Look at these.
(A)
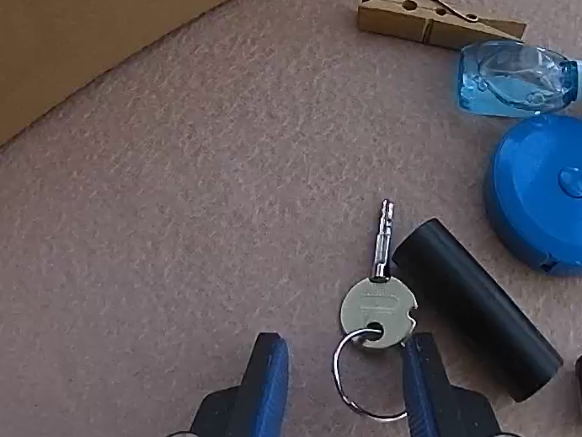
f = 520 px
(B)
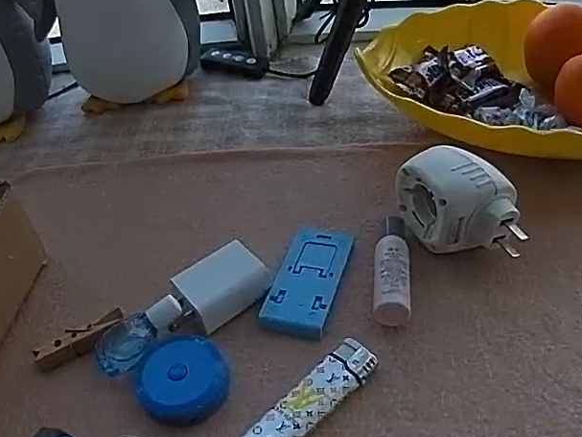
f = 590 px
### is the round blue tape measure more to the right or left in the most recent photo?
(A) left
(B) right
A

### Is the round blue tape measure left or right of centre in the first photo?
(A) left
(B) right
B

